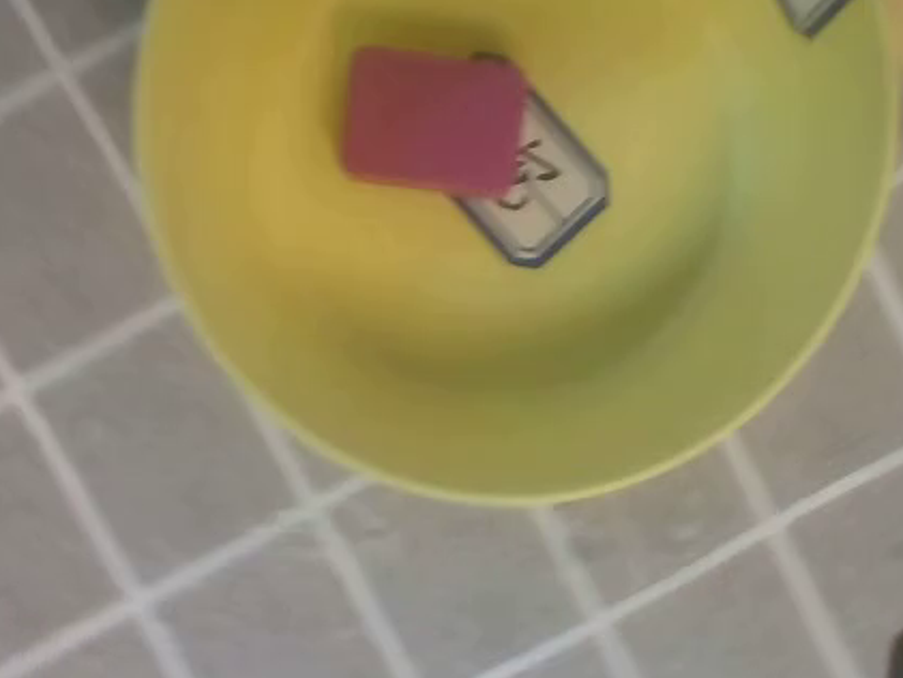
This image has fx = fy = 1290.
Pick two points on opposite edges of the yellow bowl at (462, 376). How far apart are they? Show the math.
Physical size ≈ 11.5 cm
Opposite edges: (151, 225), (876, 225)
Apparent size = 876 − 151 = 725 px
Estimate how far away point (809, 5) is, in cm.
21.7
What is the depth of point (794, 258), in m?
0.22
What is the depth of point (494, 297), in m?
0.25
